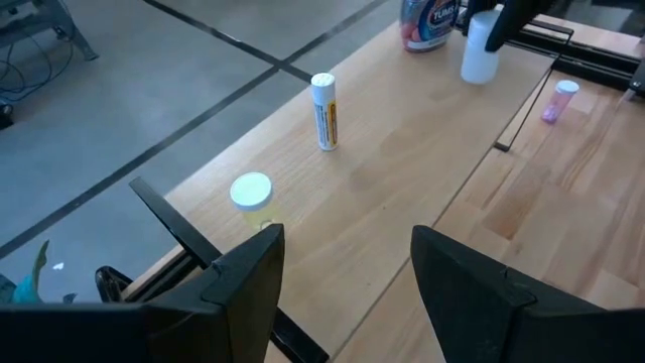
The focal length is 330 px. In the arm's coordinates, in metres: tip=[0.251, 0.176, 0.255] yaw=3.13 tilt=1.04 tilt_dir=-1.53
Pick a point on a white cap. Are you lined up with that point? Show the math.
White cap: pixel (252, 192)
Going straight down, the gripper lands at: (358, 339)
Gap right in the image ≈ -0.062 m
Gap up in the image ≈ 0.072 m
Image right, in the arm's axes = (cos(yaw), sin(yaw)) = (cos(3.13), sin(3.13)) = (-1.000, 0.012)
Image up, in the arm's axes = (-sin(yaw), cos(yaw)) = (-0.012, -1.000)
Move = gap right * image right + gap up * image up = -0.062 * (-1.000, 0.012) + 0.072 * (-0.012, -1.000) = (0.061, -0.073) m
Goal = tip + move = (0.251, 0.176) + (0.061, -0.073) = (0.312, 0.103) m
Length of the move = sqrt(0.061^2 + (-0.073)^2) = 0.095 m
Lined up (within 0.02 m)? 0.095 >= 0.02, so no
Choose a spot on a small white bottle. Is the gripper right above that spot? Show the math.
Small white bottle: pixel (480, 58)
Going straight down, the gripper lands at: (358, 339)
Gap right in the image ≈ 0.136 m
Gap up in the image ≈ 0.246 m
Image right, in the arm's axes = (cos(yaw), sin(yaw)) = (cos(3.13), sin(3.13)) = (-1.000, 0.012)
Image up, in the arm's axes = (-sin(yaw), cos(yaw)) = (-0.012, -1.000)
Move = gap right * image right + gap up * image up = 0.136 * (-1.000, 0.012) + 0.246 * (-0.012, -1.000) = (-0.139, -0.244) m
Goal = tip + move = (0.251, 0.176) + (-0.139, -0.244) = (0.112, -0.068) m
Length of the move = sqrt((-0.139)^2 + (-0.244)^2) = 0.281 m
Lined up (within 0.02 m)? 0.281 >= 0.02, so no
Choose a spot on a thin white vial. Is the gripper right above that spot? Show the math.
Thin white vial: pixel (323, 109)
Going straight down, the gripper lands at: (358, 339)
Gap right in the image ≈ -0.019 m
Gap up in the image ≈ 0.161 m
Image right, in the arm's axes = (cos(yaw), sin(yaw)) = (cos(3.13), sin(3.13)) = (-1.000, 0.012)
Image up, in the arm's axes = (-sin(yaw), cos(yaw)) = (-0.012, -1.000)
Move = gap right * image right + gap up * image up = -0.019 * (-1.000, 0.012) + 0.161 * (-0.012, -1.000) = (0.017, -0.161) m
Goal = tip + move = (0.251, 0.176) + (0.017, -0.161) = (0.268, 0.015) m
Length of the move = sqrt(0.017^2 + (-0.161)^2) = 0.162 m
Lined up (within 0.02 m)? 0.162 >= 0.02, so no
